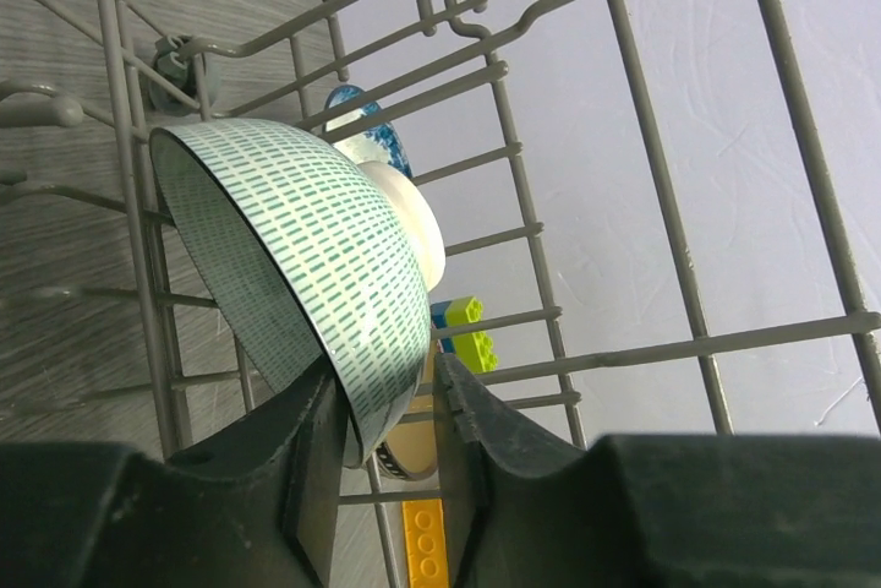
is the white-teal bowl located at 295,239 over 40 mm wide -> yes
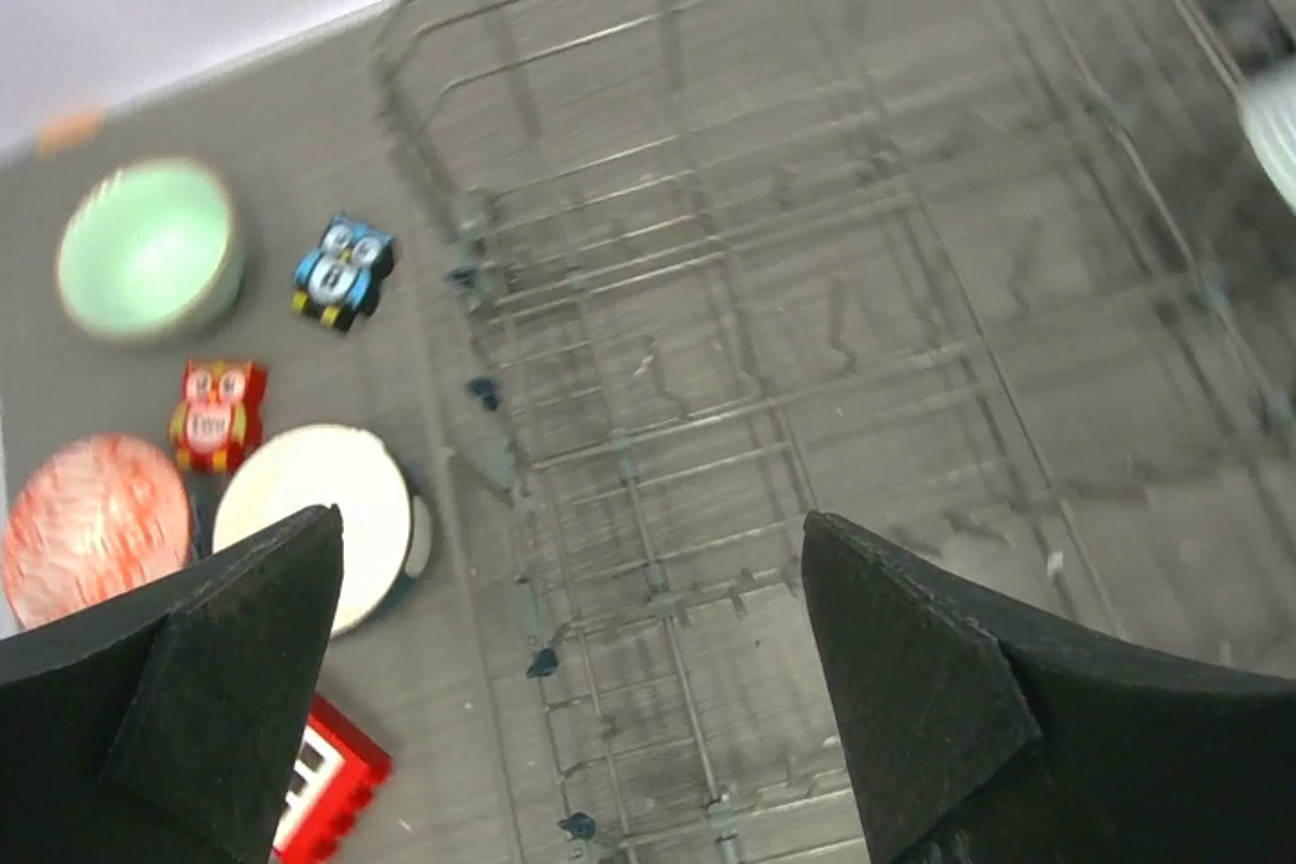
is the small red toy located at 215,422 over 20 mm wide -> yes
